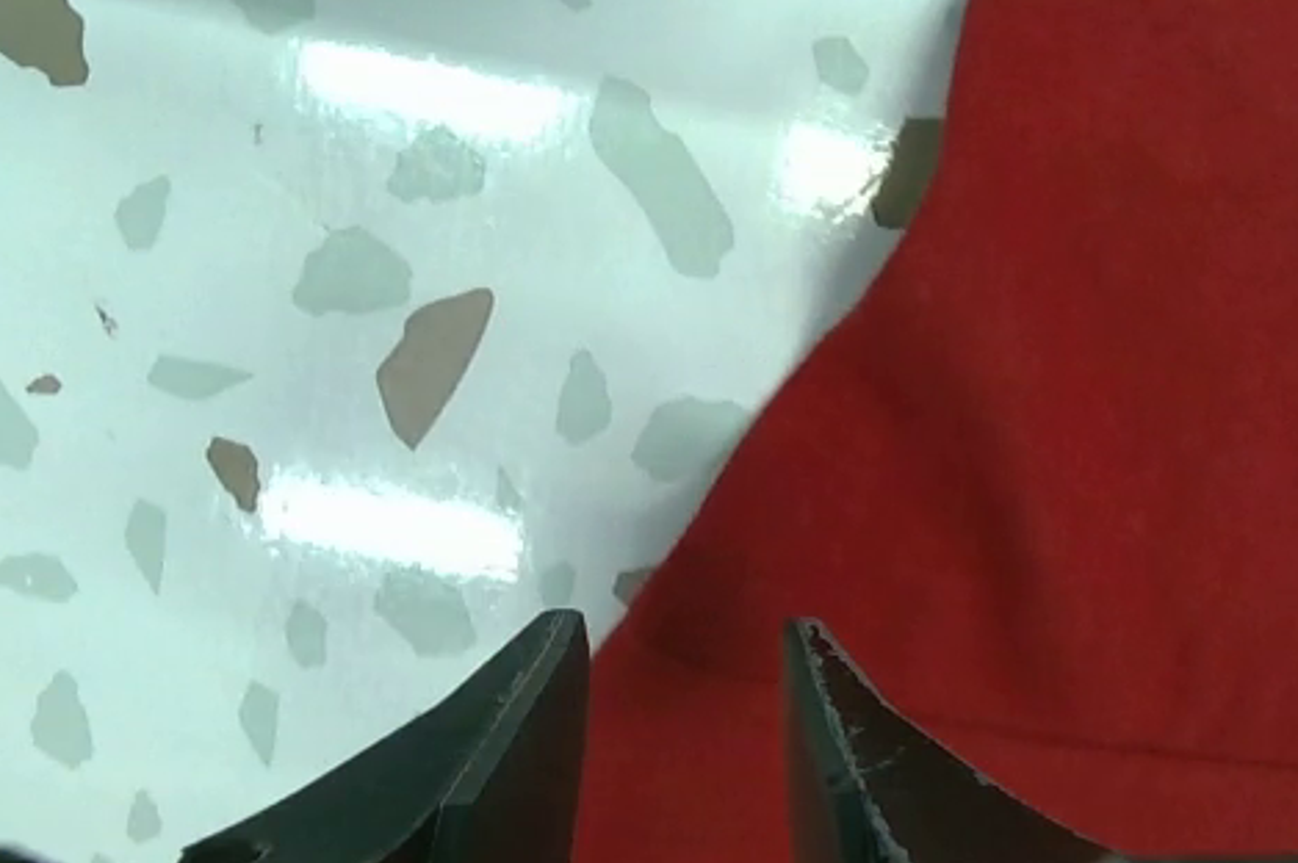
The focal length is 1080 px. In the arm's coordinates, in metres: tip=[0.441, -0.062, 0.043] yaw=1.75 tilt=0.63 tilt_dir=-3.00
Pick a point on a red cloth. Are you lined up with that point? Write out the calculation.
Red cloth: pixel (1185, 479)
Where the gripper would land if lowered vertically: (683, 570)
Offset right in the picture ≈ 0.082 m
Offset up in the picture ≈ 0.016 m
Picture right, in the arm's axes = (cos(yaw), sin(yaw)) = (cos(1.75), sin(1.75)) = (-0.178, 0.984)
Picture up, in the arm's axes = (-sin(yaw), cos(yaw)) = (-0.984, -0.178)
Move = offset right × picture right + offset up × picture up = 0.082 × (-0.178, 0.984) + 0.016 × (-0.984, -0.178) = (-0.030, 0.078) m
Target = tip + move = (0.441, -0.062) + (-0.030, 0.078) = (0.411, 0.016) m
Distance to move = √((-0.030)² + 0.078²) = 0.084 m
Lined up (within 0.02 m)? 0.084 ≥ 0.02, so no
